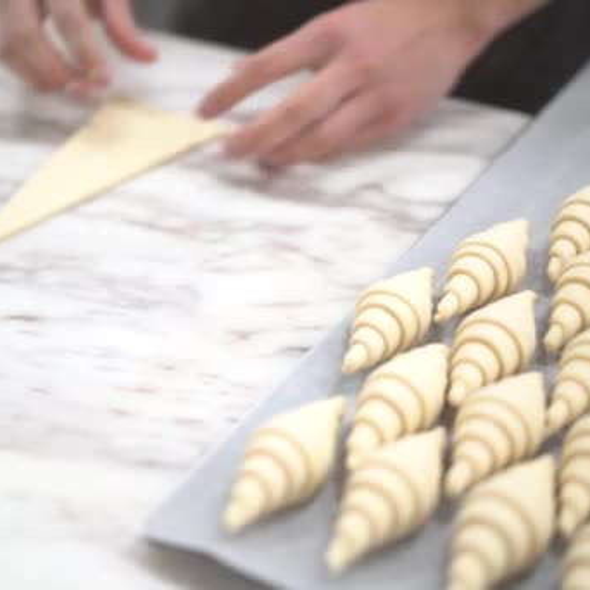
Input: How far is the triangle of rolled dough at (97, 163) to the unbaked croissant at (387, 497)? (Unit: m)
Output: Somewhere around 0.377m.
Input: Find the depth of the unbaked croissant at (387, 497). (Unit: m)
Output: The unbaked croissant at (387, 497) sits about 0.776m away.
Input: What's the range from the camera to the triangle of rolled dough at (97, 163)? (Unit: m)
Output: About 1.063m from the camera.
